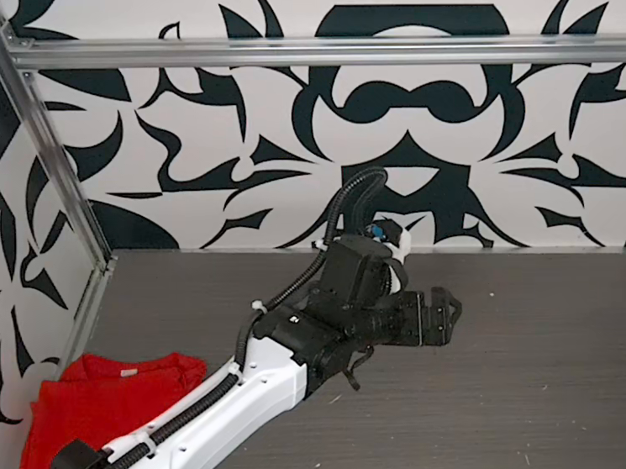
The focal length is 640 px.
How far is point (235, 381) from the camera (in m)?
0.534
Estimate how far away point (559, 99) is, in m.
1.045
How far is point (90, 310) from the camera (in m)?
1.207
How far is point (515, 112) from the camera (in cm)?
106.2
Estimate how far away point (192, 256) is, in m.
1.272
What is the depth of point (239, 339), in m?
0.570
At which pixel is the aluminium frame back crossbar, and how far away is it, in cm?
(29, 56), 95.3 cm
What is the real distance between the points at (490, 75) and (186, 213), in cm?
60.7
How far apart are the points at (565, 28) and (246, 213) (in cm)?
63.6
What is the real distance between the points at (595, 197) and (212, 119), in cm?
70.4
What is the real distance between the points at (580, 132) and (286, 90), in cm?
50.0
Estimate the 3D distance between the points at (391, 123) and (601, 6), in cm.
35.8
